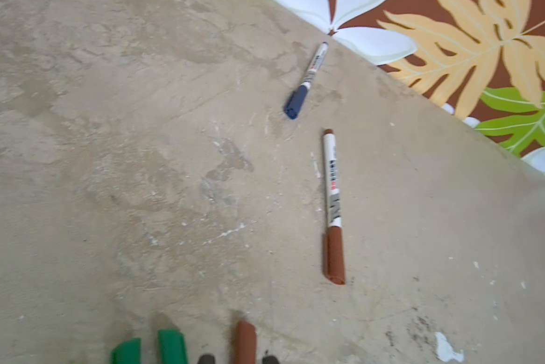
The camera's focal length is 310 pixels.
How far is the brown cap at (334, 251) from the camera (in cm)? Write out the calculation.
Real size ≈ 4.2 cm
Opposite edges: (334, 226), (334, 283)
Size in pixels = 283 - 226 = 57 px
Distance = focal length × real size / size in pixels = 310 × 4.2 / 57 = 22.8 cm
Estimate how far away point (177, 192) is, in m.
0.217
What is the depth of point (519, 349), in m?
0.290
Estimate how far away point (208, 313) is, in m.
0.189
